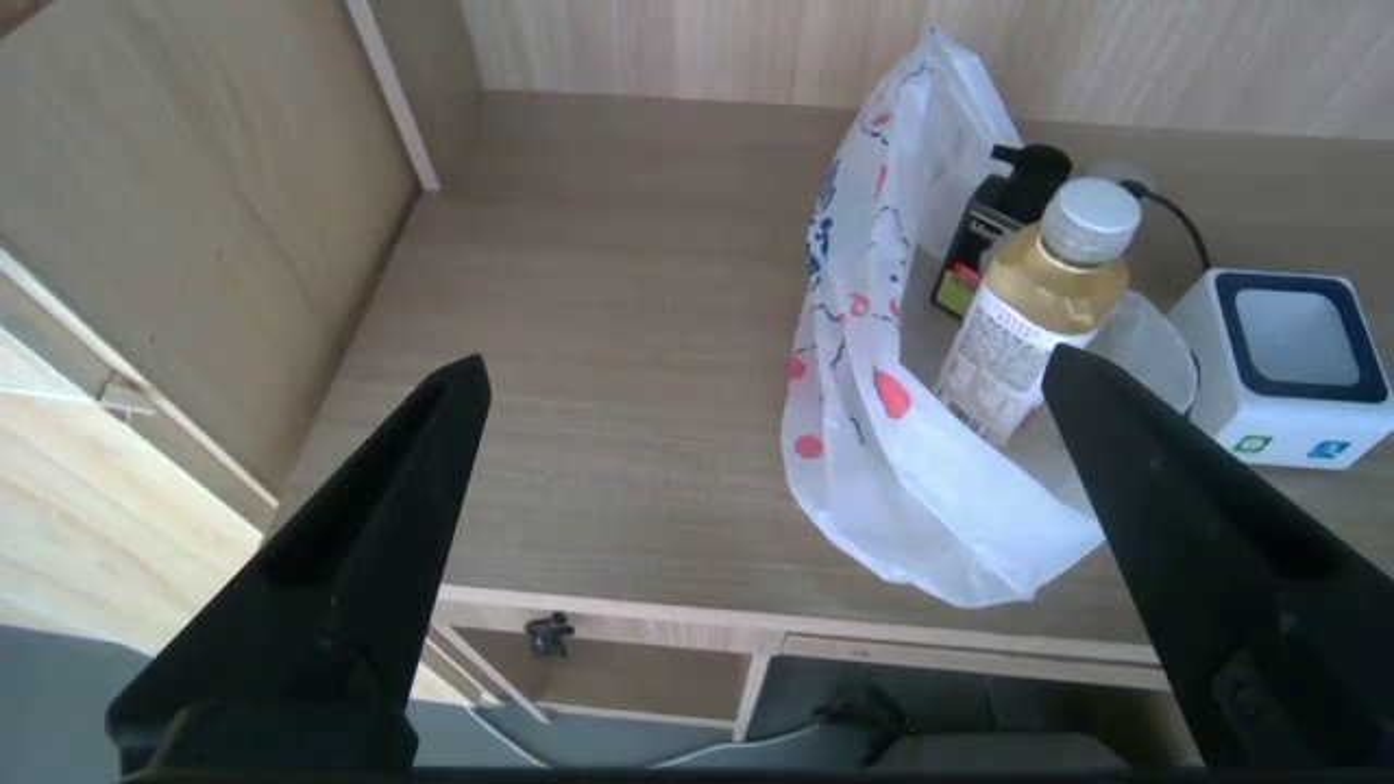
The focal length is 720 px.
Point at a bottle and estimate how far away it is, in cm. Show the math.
Pixel: (1053, 290)
Opposite edges: (990, 263), (1087, 341)
Span in pixels = sqrt((1087 - 990)^2 + (341 - 263)^2) = 124 px
Physical span ≈ 6.1 cm
Depth = focal length * physical span / span in pixels = 720 * 6.1 / 124 = 35.4 cm
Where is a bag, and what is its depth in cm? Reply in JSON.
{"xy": [931, 508], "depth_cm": 38.0}
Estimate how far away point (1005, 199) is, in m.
0.433
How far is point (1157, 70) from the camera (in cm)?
60.0
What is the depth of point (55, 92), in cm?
30.0
